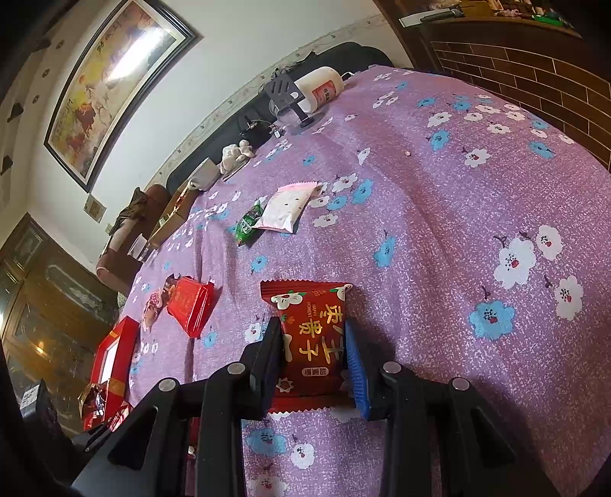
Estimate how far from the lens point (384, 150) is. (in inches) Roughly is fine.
Roughly 8 in.
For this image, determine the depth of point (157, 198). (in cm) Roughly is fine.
Roughly 160 cm.
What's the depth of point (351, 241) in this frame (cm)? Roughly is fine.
Roughly 17 cm.
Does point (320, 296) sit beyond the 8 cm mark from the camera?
Yes.
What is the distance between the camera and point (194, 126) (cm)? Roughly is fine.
Roughly 144 cm.
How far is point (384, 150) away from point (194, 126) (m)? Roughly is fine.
Roughly 1.85 m.
